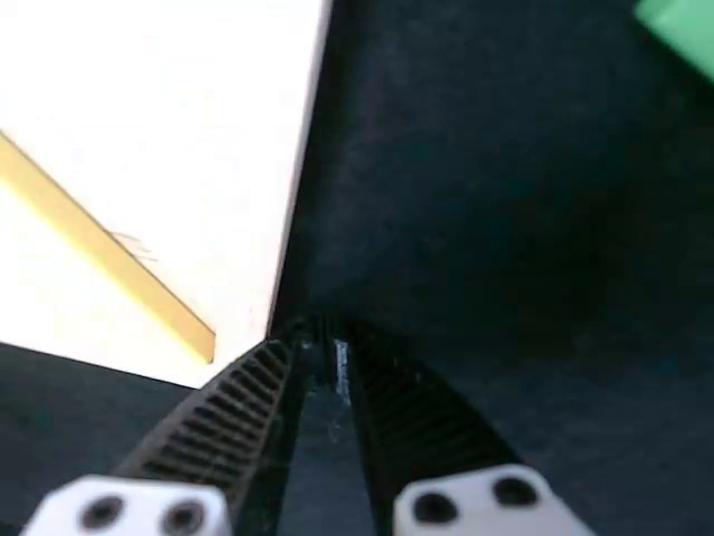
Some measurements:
camera distance: the point at (117, 97) less than the point at (493, 396)?
yep
camera distance: the point at (128, 385) less than the point at (233, 184)?
nope
Could you estimate how far the point at (124, 42) is from the camera? No need to be exact.
Somewhere near 0.09 meters.
Distance of the point at (382, 486) from the lens? No need to be exact.
Somewhere near 0.08 meters.
